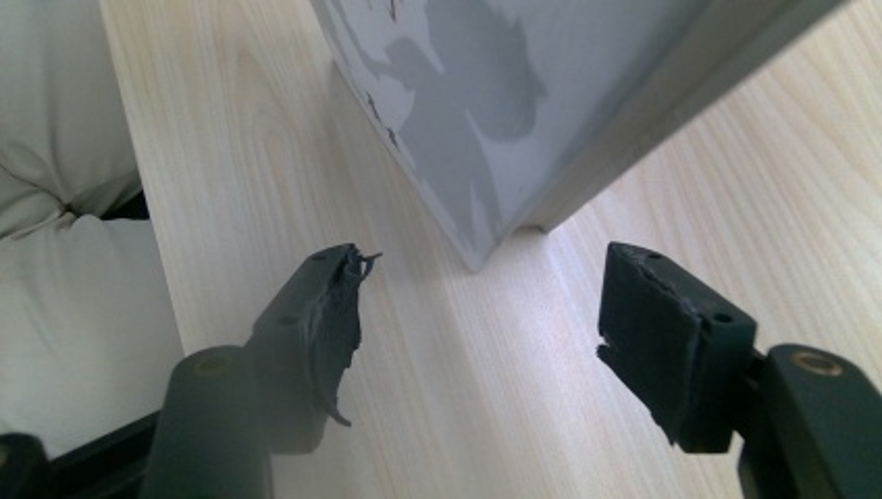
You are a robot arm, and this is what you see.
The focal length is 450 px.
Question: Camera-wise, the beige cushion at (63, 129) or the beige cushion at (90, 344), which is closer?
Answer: Pretty sure it's the beige cushion at (90, 344).

